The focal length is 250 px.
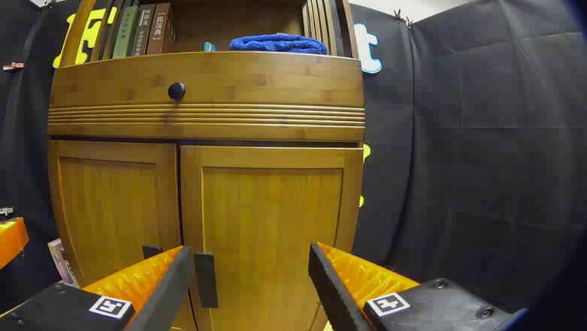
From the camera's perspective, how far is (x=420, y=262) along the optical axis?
0.83 meters

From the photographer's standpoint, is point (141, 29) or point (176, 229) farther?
point (141, 29)

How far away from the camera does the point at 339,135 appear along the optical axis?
36.0cm

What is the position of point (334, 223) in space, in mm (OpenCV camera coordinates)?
(68, 106, 380)

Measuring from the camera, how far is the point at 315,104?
0.35m

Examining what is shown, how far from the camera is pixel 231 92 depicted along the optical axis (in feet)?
1.08

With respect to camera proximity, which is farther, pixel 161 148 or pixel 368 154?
pixel 368 154

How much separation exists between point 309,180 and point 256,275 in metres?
0.21

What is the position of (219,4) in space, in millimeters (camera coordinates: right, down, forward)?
(-239, -658, 657)

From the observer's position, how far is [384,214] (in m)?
1.05

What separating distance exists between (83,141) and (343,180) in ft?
1.44

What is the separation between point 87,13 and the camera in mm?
292

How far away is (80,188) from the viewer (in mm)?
301

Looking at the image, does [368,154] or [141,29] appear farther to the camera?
[368,154]

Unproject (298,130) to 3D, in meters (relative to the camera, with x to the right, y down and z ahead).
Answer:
(0.007, -0.057, 0.350)

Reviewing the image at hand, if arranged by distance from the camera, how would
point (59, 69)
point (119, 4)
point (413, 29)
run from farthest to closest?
point (413, 29) → point (119, 4) → point (59, 69)

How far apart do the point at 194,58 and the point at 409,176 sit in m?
0.98

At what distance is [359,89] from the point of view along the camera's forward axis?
361 millimetres

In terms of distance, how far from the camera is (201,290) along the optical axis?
1.084ft

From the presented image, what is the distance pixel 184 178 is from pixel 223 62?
20.9cm

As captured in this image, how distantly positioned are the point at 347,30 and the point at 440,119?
2.274 feet

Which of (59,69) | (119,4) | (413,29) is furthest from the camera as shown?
(413,29)

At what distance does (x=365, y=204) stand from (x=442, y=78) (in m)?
0.76
